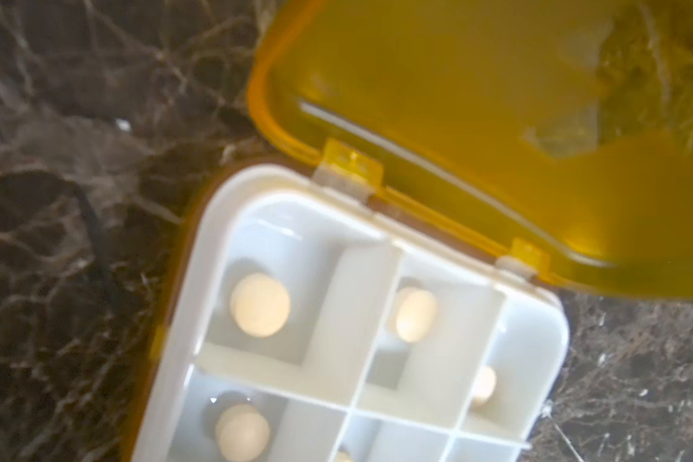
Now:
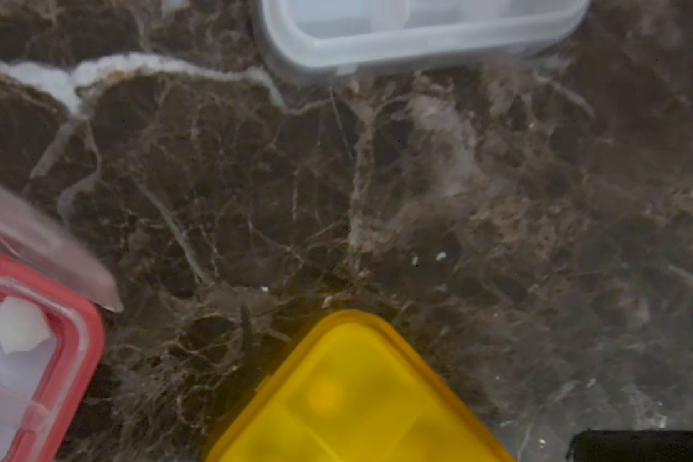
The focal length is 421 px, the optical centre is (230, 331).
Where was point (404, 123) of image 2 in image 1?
out of view
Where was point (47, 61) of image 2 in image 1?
out of view
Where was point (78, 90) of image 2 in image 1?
out of view
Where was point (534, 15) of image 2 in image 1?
out of view
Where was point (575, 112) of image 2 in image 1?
out of view
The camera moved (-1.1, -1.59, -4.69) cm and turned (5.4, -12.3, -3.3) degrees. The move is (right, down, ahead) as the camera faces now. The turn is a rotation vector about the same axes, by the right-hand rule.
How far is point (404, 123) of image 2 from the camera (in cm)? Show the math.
Match in image 1: out of view, so can't triangulate
Estimated depth ≈ 12.7 cm
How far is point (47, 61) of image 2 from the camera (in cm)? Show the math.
Match in image 1: out of view, so can't triangulate
Estimated depth ≈ 11.1 cm
